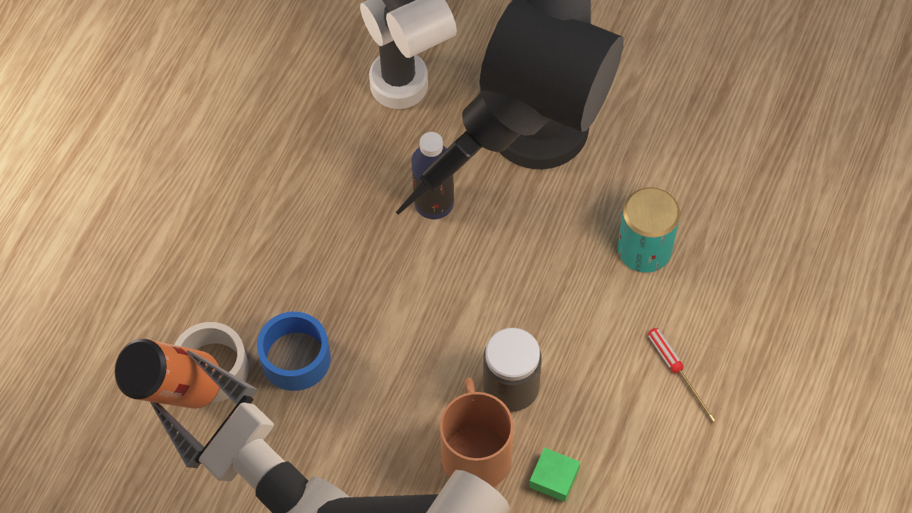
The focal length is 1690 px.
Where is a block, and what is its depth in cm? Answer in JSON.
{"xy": [554, 474], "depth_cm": 212.1}
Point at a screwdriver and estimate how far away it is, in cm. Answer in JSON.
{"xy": [672, 360], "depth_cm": 219.8}
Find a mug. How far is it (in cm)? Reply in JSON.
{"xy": [477, 436], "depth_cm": 216.8}
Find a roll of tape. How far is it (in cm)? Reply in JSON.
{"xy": [285, 328], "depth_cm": 222.5}
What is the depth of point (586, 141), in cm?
236.8
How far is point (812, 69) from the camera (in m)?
2.425
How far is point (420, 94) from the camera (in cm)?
238.9
